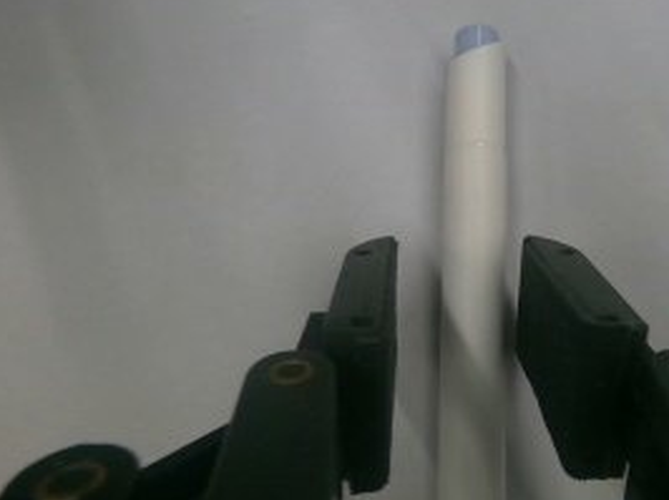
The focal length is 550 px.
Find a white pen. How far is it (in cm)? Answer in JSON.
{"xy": [474, 285], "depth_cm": 11.0}
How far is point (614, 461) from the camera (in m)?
0.074
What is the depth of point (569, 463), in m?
0.076
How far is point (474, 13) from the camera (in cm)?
13.3
